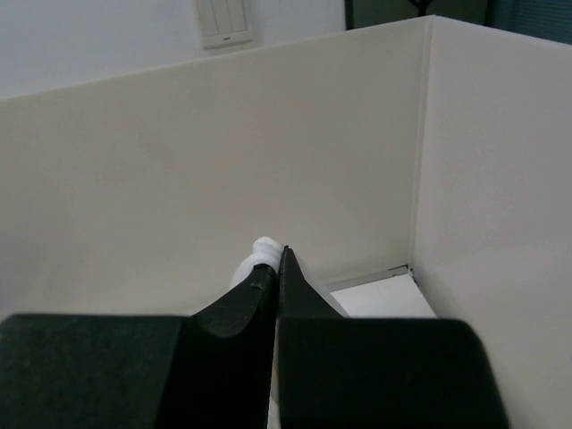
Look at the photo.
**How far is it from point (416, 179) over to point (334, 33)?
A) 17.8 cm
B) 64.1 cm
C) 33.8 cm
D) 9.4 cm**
C) 33.8 cm

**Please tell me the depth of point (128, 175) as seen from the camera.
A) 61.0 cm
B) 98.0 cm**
A) 61.0 cm

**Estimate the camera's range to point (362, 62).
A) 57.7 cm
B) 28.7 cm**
A) 57.7 cm

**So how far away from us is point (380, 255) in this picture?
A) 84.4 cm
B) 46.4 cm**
A) 84.4 cm

